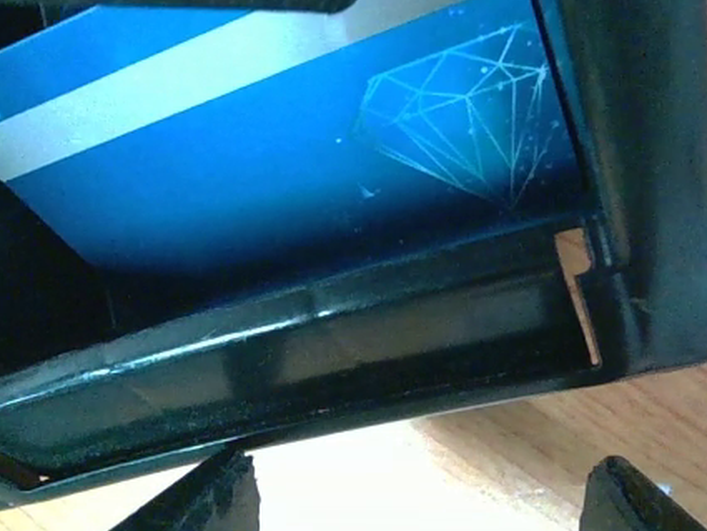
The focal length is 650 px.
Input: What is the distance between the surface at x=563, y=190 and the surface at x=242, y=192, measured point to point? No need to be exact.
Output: 2 inches.
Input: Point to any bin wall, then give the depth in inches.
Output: x=388, y=343, 3 inches
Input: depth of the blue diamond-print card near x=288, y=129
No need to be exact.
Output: 4 inches.
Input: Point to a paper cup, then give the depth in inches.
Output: There isn't a paper cup in this view.
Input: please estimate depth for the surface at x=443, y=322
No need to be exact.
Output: 3 inches.
